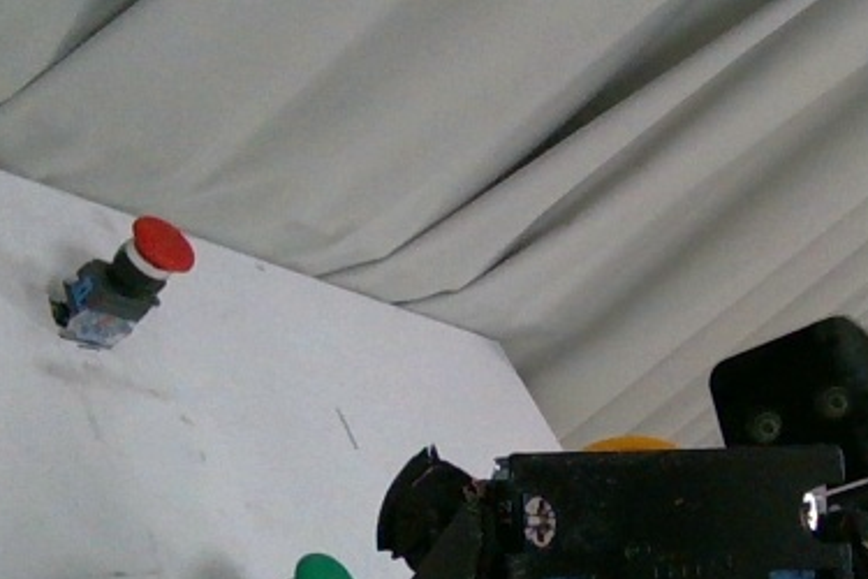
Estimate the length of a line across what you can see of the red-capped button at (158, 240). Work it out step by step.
True span ≈ 3.7 cm
Endpoints: (137, 219), (187, 270)
Span in pixels = √((187 - 137)² + (270 - 219)²) = 71 px
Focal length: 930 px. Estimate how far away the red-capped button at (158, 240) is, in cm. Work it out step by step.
Depth = focal length × true span / span in pixels = 930 × 3.7 / 71 = 48.5 cm
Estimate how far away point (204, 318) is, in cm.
61.9
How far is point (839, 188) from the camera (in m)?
1.004
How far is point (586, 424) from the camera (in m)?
1.124
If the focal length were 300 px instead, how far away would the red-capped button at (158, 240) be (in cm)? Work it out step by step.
Depth = focal length × true span / span in pixels = 300 × 3.7 / 71 = 15.6 cm
